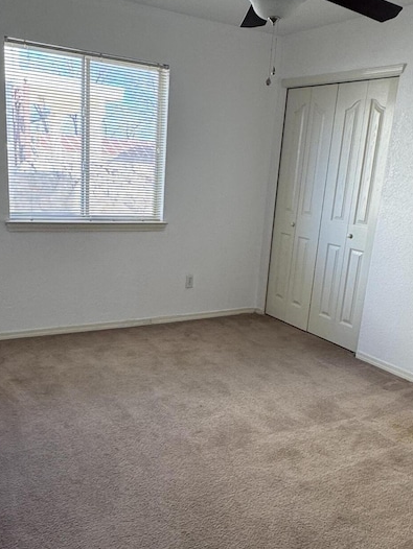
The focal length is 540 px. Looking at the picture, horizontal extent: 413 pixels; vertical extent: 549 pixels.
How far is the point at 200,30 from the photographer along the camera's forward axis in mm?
4534

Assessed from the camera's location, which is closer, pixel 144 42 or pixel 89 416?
pixel 89 416

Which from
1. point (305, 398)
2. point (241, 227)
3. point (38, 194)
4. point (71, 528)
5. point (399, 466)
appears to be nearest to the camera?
point (71, 528)

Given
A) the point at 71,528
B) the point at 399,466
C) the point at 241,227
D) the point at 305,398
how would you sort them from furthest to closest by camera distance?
the point at 241,227 → the point at 305,398 → the point at 399,466 → the point at 71,528

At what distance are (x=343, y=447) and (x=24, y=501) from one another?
1.62 m

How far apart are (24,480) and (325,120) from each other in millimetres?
3586

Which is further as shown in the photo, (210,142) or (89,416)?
(210,142)

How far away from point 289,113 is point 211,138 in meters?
0.76

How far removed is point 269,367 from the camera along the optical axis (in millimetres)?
3925

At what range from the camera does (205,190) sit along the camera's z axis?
4.82 meters

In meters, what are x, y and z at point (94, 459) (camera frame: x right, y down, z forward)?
(-0.55, 0.90, 2.57)

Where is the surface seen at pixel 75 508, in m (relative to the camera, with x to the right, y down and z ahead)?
(-0.55, 0.98, 2.19)

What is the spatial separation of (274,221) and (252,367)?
1.76 metres

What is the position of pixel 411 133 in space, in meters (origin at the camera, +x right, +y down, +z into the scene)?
(1.41, -0.97, 3.84)

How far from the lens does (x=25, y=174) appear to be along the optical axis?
13.2 ft

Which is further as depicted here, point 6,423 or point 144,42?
point 144,42

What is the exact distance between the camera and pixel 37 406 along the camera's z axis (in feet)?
10.1

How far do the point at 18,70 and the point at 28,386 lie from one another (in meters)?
2.20

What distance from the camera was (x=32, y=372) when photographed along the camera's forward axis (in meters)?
3.57

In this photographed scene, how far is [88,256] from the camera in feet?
14.4

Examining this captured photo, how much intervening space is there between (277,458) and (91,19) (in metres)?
3.31

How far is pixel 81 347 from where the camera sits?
13.5 feet

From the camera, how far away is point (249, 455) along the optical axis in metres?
2.69
